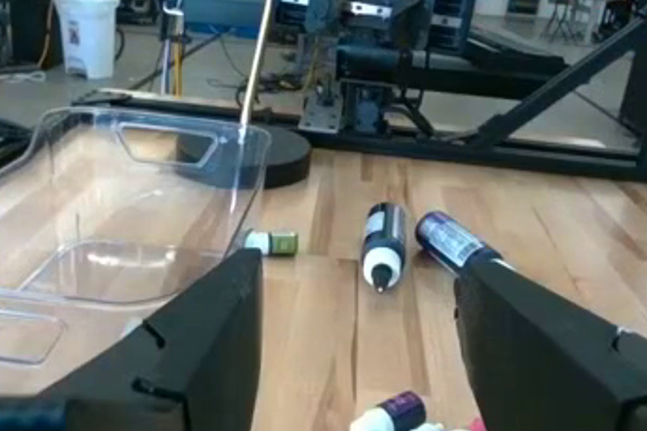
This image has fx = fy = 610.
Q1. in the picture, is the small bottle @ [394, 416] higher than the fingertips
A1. no

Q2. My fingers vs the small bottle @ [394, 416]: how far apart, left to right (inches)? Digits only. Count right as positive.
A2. +1.3

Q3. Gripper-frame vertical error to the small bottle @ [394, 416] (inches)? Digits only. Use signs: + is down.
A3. +6.6

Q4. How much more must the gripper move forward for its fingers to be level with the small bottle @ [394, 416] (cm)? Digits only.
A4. 15.3

